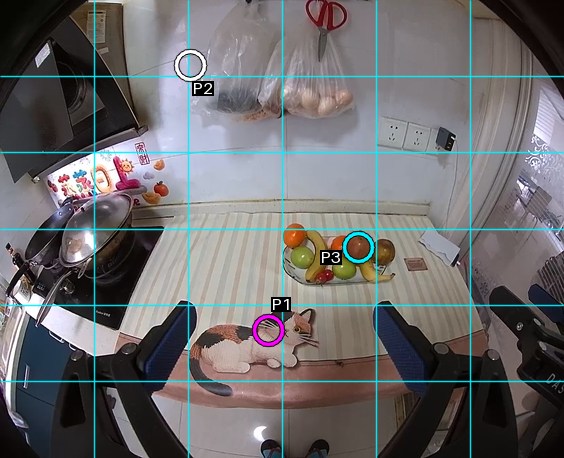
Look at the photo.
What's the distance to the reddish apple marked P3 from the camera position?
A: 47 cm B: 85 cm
A

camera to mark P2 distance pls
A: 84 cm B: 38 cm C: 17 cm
B

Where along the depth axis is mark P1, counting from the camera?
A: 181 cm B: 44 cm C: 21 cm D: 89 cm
B

